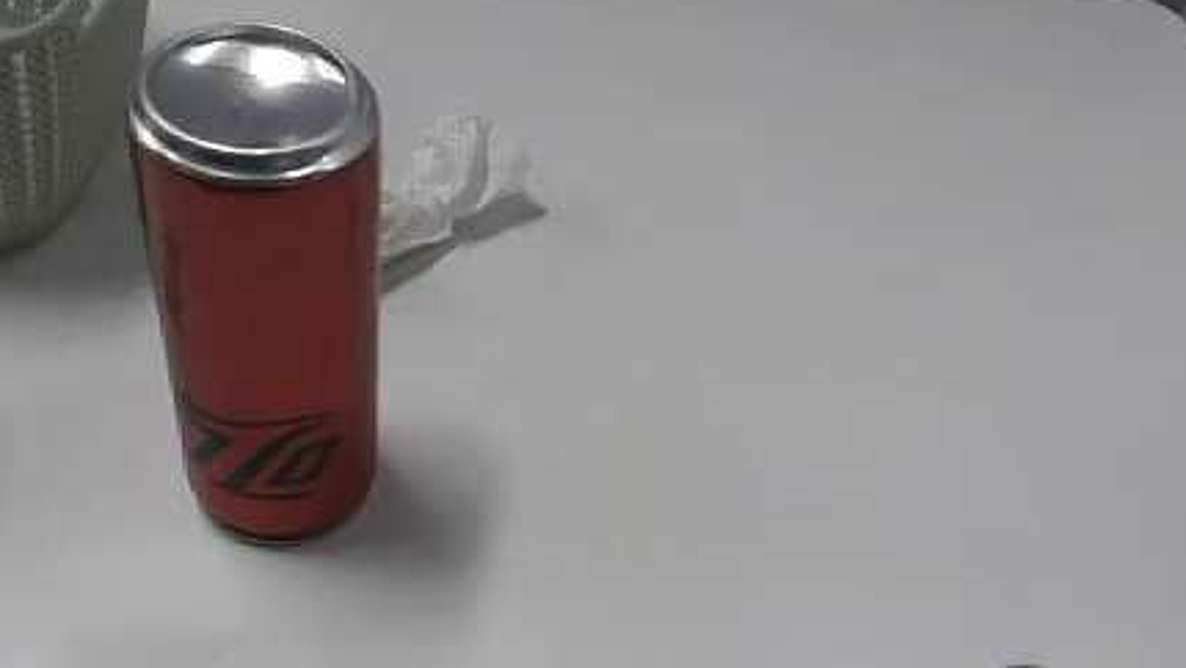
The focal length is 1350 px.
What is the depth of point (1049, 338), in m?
0.507
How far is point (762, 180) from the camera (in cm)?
53.7
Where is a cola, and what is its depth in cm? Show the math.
Pixel: (263, 282)
Opposite edges: (155, 292), (378, 277)
Size in pixels = √((378 - 155)² + (292 - 277)²) = 224 px
Physical size ≈ 5.2 cm
Depth = focal length · physical size / size in pixels = 1350 · 5.2 / 224 = 31.3 cm
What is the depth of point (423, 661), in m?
0.380
